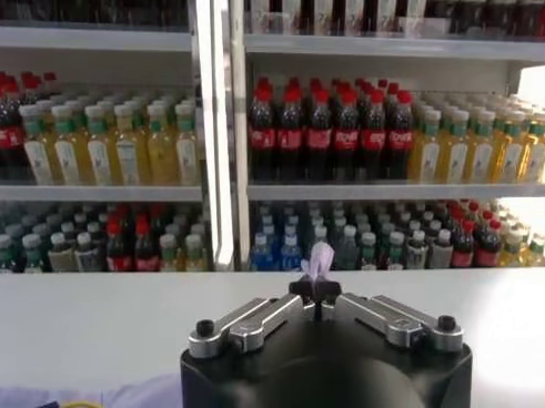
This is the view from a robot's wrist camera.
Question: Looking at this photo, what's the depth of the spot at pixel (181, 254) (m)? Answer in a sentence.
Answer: Looking through the camera, the spot at pixel (181, 254) is about 1.035 metres away.

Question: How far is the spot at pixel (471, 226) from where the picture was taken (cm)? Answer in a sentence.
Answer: The spot at pixel (471, 226) lies at roughly 97.3 centimetres from the camera.

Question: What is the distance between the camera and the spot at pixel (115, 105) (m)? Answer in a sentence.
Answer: The distance from the camera to the spot at pixel (115, 105) is 0.978 metres.

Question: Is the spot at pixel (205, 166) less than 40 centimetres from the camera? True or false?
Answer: false

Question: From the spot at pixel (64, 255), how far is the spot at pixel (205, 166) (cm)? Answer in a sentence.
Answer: The segment joining the spot at pixel (64, 255) and the spot at pixel (205, 166) has a length of 48.4 centimetres.

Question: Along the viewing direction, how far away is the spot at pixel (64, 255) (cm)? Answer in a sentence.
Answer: The spot at pixel (64, 255) has a depth from the camera of 101.1 centimetres.

